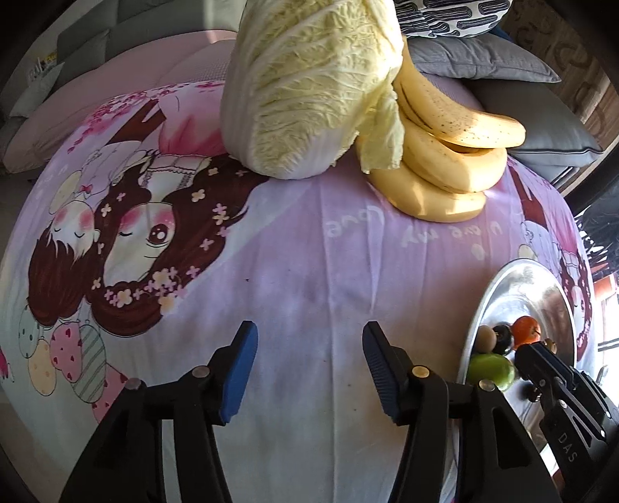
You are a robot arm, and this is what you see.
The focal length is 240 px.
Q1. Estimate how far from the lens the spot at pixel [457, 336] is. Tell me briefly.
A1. Along the camera's viewing axis, the spot at pixel [457, 336] is 16.5 centimeters out.

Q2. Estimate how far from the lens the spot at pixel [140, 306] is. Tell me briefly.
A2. Along the camera's viewing axis, the spot at pixel [140, 306] is 15.3 centimeters out.

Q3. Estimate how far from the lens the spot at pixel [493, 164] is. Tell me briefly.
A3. Along the camera's viewing axis, the spot at pixel [493, 164] is 16.7 centimeters out.

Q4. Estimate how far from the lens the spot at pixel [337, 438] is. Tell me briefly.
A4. Along the camera's viewing axis, the spot at pixel [337, 438] is 13.4 centimeters out.

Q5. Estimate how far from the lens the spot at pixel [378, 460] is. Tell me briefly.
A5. Along the camera's viewing axis, the spot at pixel [378, 460] is 12.7 centimeters out.

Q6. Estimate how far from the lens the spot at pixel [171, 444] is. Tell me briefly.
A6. Along the camera's viewing axis, the spot at pixel [171, 444] is 11.7 centimeters out.

